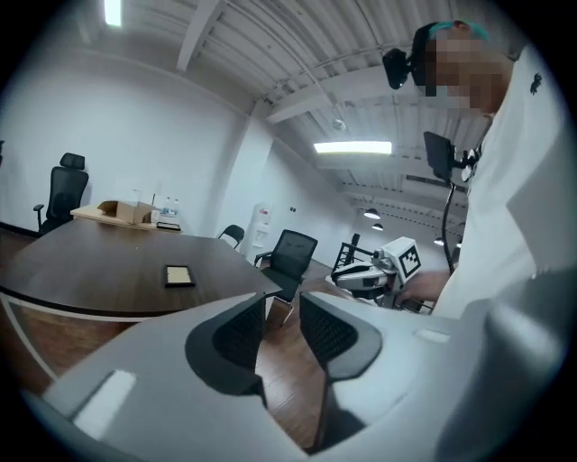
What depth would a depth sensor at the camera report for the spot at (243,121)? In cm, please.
173 centimetres
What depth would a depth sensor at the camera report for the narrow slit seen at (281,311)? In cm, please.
130 centimetres
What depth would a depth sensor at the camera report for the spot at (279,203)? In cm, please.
280 centimetres
